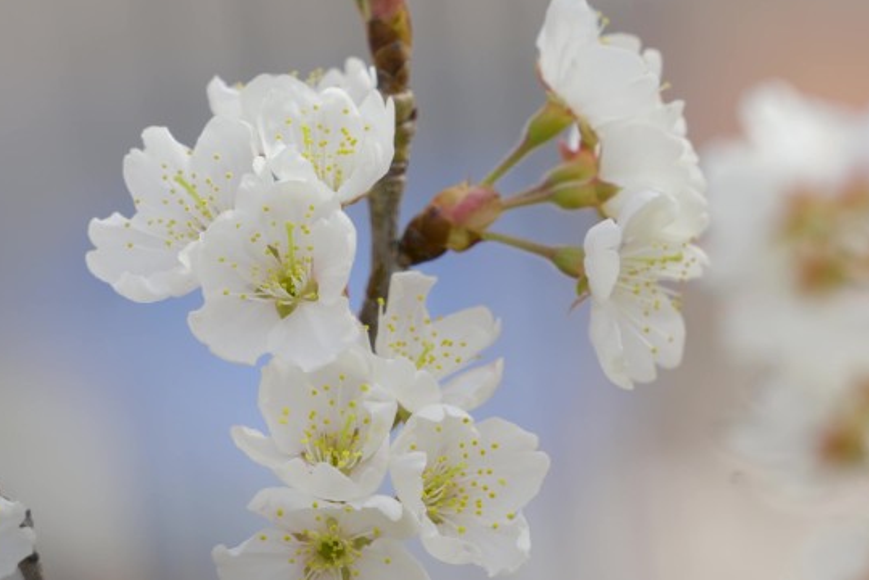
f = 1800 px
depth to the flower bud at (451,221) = 23.9 centimetres.
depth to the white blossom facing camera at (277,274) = 22.8 centimetres.
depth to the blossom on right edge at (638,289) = 24.8 centimetres.
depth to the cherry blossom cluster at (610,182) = 24.5 centimetres.
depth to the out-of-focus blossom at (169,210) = 23.8 centimetres.
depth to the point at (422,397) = 21.8 centimetres.
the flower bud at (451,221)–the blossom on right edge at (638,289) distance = 2.9 centimetres.
